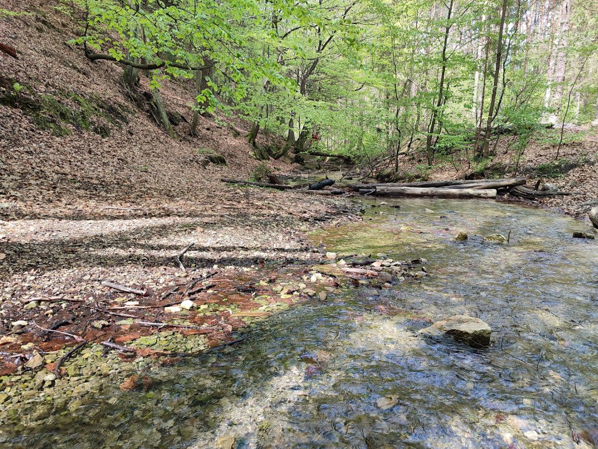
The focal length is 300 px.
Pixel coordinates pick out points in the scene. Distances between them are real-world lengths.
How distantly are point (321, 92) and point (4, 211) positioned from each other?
817 inches

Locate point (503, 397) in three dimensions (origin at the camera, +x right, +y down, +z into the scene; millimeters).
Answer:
(1466, 1239, 2174)

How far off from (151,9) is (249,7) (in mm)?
16037

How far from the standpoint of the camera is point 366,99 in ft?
121

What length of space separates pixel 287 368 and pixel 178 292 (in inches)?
73.3

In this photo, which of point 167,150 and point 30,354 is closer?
point 30,354

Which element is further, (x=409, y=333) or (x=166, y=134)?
(x=166, y=134)

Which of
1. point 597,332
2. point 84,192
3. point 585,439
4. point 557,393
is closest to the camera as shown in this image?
point 585,439

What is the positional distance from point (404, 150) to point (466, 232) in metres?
15.8

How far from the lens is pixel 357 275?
4.52 m

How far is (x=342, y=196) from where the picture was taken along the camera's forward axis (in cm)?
1249

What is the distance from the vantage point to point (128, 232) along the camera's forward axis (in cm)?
523

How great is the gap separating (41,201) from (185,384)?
18.8ft

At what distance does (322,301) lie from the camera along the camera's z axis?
371 cm

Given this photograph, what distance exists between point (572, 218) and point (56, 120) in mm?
15076

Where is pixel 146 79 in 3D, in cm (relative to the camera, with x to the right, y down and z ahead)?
(-821, -780, 1634)

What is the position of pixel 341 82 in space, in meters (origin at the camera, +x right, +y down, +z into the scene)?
(3.49, -11.68, 24.97)

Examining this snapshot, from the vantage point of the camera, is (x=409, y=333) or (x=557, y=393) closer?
(x=557, y=393)

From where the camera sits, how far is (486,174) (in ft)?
47.1

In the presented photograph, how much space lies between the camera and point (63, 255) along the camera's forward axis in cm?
405

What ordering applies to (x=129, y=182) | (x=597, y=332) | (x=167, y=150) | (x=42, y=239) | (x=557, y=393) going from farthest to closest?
1. (x=167, y=150)
2. (x=129, y=182)
3. (x=42, y=239)
4. (x=597, y=332)
5. (x=557, y=393)

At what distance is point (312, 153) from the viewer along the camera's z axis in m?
24.7

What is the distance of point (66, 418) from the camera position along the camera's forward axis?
1896 mm
